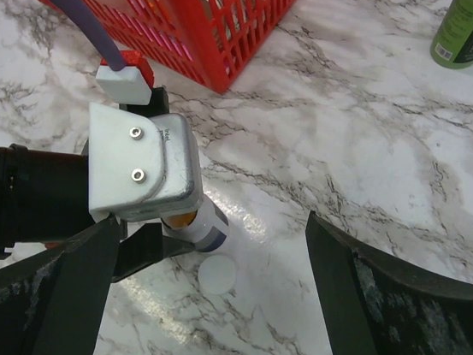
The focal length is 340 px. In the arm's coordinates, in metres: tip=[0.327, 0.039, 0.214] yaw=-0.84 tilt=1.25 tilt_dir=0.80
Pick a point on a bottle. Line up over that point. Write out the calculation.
Bottle: at (467, 31)
Where the gripper would land: (262, 274)
Gap right in the image: about 0.210 m
Gap up in the image: about 0.207 m
Image right, in the arm's axes = (cos(yaw), sin(yaw)) = (cos(-0.84), sin(-0.84)) = (0.667, -0.745)
Image up, in the arm's axes = (-sin(yaw), cos(yaw)) = (0.745, 0.667)
Move = gap right * image right + gap up * image up = 0.210 * (0.667, -0.745) + 0.207 * (0.745, 0.667) = (0.294, -0.018) m
Target = tip + move = (0.327, 0.039) + (0.294, -0.018) = (0.621, 0.021) m
Length of the move = sqrt(0.294^2 + (-0.018)^2) = 0.295 m
Lined up before the move (within 0.02 m)? 0.295 >= 0.02, so no
